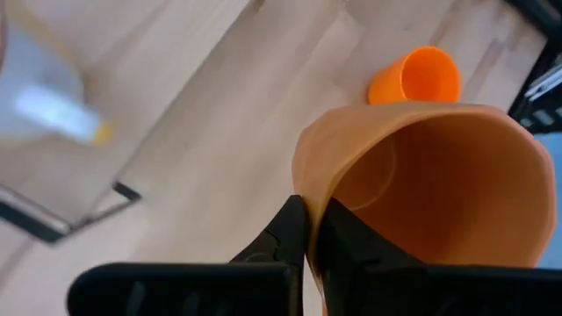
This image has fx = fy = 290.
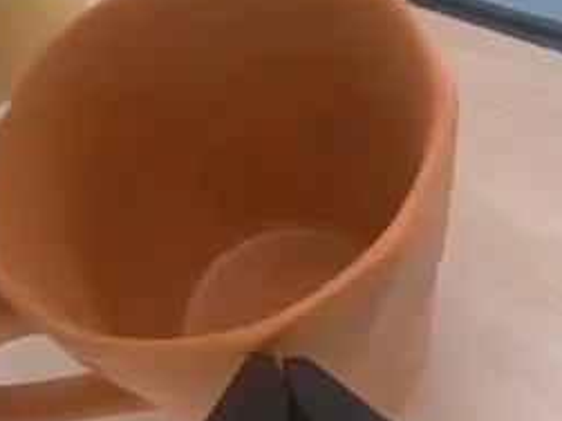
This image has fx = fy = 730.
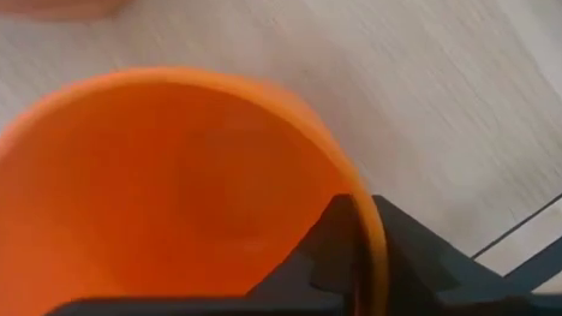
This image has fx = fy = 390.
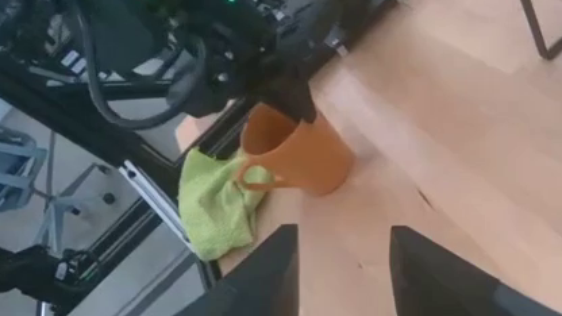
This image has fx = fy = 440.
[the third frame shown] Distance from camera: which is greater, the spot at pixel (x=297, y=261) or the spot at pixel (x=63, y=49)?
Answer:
the spot at pixel (x=63, y=49)
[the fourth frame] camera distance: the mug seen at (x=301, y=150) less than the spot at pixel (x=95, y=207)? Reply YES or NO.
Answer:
YES
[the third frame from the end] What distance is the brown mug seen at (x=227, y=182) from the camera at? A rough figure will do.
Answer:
208 millimeters
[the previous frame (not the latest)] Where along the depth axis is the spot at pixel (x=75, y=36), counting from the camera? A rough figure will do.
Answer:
170 millimeters
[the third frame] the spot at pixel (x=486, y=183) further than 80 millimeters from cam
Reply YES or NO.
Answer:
YES
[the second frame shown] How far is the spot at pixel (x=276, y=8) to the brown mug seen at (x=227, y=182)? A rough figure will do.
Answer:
56 millimeters
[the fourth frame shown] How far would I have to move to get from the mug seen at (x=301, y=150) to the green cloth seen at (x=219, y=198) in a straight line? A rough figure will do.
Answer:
159 millimeters
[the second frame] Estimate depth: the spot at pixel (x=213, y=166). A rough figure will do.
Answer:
203 millimeters
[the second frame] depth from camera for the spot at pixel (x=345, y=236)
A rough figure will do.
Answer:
216 millimeters
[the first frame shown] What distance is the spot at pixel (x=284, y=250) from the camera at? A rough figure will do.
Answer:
64 millimeters
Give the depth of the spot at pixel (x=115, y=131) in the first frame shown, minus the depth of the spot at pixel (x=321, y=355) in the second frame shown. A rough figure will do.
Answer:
86 millimeters
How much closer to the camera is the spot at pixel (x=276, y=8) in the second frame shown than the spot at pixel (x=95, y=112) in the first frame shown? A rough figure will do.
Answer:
42 millimeters
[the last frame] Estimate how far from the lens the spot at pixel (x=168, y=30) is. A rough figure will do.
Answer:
315 millimeters
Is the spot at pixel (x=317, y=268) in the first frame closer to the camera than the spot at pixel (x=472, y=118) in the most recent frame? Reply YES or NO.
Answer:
YES
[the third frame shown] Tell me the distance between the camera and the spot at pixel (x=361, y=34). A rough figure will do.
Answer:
161 millimeters
